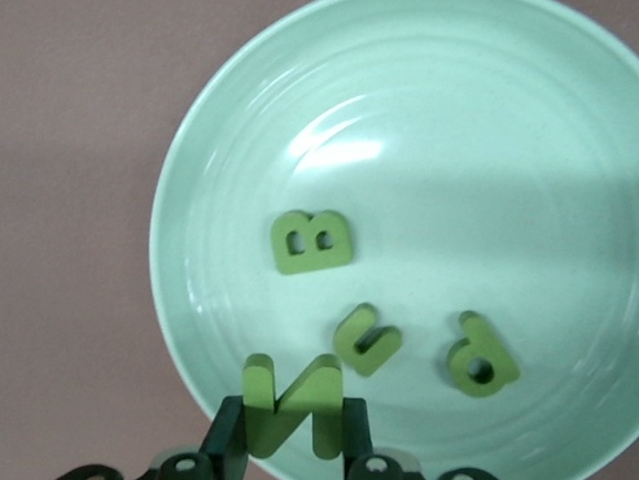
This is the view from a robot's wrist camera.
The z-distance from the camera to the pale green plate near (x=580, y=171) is 7.3 inches.
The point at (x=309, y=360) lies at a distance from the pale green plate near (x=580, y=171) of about 5.2 inches.
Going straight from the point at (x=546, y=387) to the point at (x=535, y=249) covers 2.2 inches.
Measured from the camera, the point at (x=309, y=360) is 8.5 inches away.
